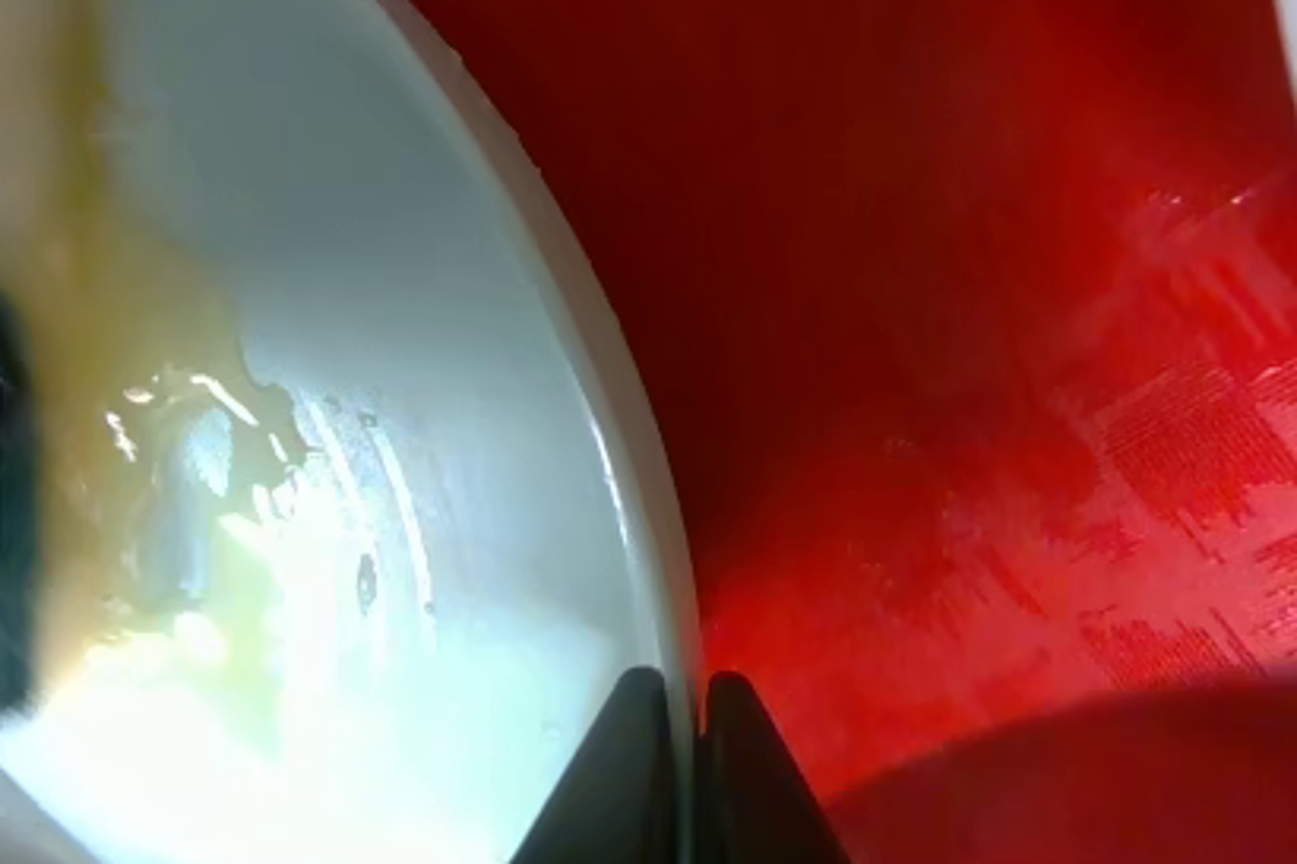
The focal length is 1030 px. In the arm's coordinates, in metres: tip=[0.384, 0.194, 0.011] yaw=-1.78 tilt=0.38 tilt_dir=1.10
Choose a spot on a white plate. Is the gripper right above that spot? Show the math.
White plate: at (425, 314)
Going straight down, the gripper lands at: (737, 623)
Offset right in the picture ≈ -0.035 m
Offset up in the picture ≈ 0.030 m
Picture right, in the arm's axes = (cos(yaw), sin(yaw)) = (cos(-1.78), sin(-1.78)) = (-0.208, -0.978)
Picture up, in the arm's axes = (-sin(yaw), cos(yaw)) = (0.978, -0.208)
Move = offset right × picture right + offset up × picture up = -0.035 × (-0.208, -0.978) + 0.030 × (0.978, -0.208) = (0.037, 0.028) m
Goal = tip + move = (0.384, 0.194) + (0.037, 0.028) = (0.421, 0.222) m
Distance to move = √(0.037² + 0.028²) = 0.046 m
Lined up (within 0.02 m)? 0.046 ≥ 0.02, so no
